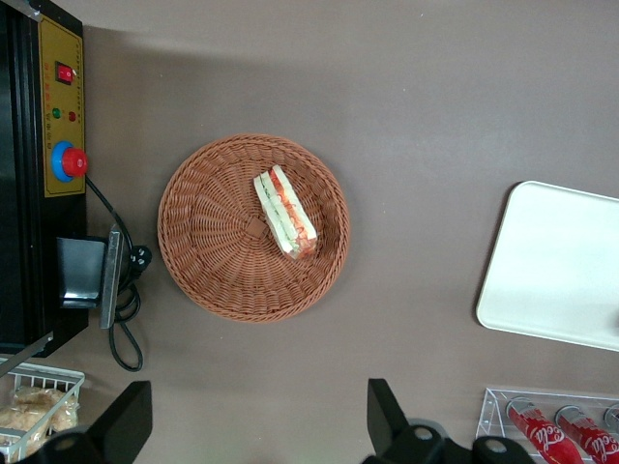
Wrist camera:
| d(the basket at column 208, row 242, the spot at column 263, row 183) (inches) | 5.5 |
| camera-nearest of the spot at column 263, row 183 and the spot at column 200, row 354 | spot at column 263, row 183 |
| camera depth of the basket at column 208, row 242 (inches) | 24.0 |
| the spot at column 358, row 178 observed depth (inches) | 24.1 |
